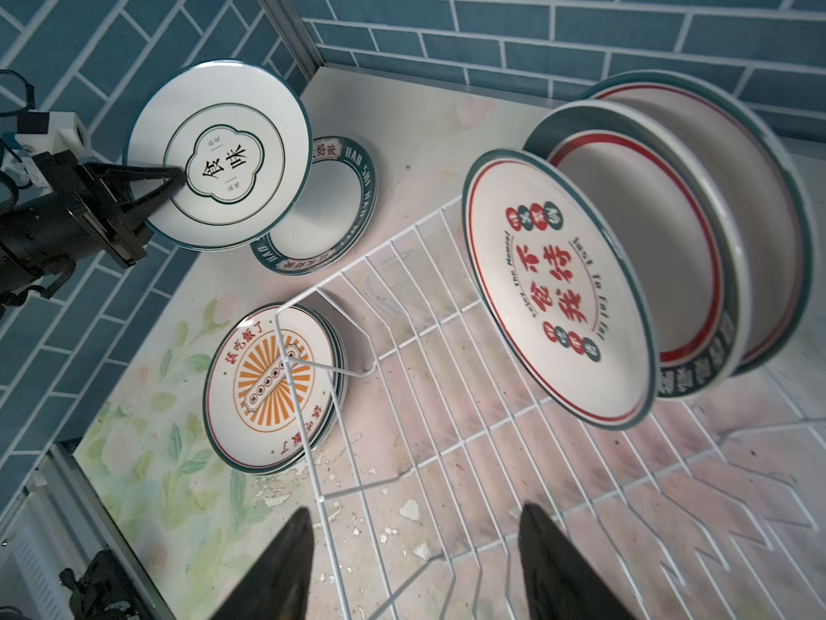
Q1. Which way is the sunburst plate at [272, 386] from the gripper, left or right?
A1. left

Q2. What's the camera depth reading for the sunburst plate at [272, 386]? Give it in m. Just the number.
A2. 0.407

